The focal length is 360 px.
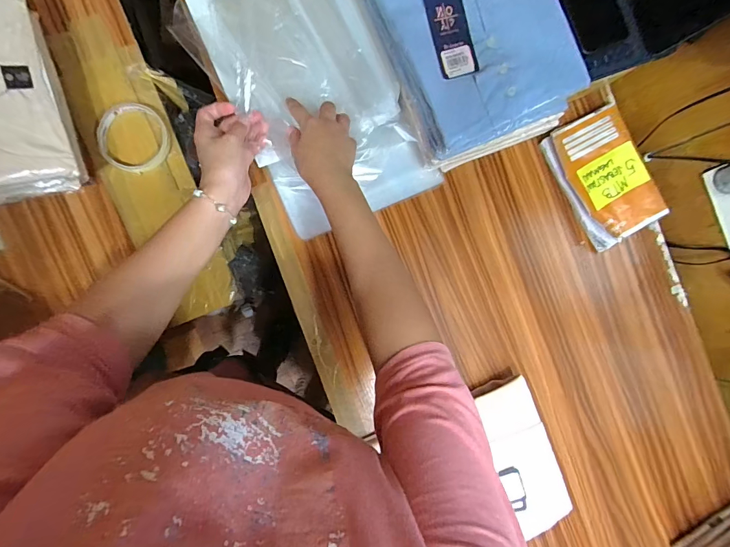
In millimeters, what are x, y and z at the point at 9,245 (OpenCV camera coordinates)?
(-439, -35, 446)

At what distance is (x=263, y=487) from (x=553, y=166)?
583 mm

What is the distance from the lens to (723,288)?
0.574 m

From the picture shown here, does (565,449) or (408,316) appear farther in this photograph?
(565,449)

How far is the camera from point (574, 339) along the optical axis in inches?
22.86

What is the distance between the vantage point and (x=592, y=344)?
0.584 m

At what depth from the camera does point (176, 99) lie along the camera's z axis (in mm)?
514

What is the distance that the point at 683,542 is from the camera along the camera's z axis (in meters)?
0.583

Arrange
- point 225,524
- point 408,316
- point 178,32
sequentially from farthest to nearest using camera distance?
point 178,32
point 408,316
point 225,524

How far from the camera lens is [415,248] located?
1.757ft

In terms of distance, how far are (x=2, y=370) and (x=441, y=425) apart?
12.72 inches

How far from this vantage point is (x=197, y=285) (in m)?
0.484

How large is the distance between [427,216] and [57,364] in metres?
0.449

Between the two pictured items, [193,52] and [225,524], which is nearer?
[225,524]

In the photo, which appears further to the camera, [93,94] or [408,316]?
[93,94]

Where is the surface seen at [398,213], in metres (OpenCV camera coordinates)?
(0.049, -0.088, 0.531)

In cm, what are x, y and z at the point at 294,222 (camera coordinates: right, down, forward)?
(-9.8, -7.0, 50.0)

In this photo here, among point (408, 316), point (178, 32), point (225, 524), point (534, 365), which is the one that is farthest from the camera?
point (534, 365)

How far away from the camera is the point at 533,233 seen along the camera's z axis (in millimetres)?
569

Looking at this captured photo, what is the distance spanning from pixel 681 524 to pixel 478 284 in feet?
1.724

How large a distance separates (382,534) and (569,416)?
48.2 centimetres

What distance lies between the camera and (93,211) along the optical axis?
46.1 centimetres

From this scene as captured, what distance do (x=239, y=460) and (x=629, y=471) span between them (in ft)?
2.114
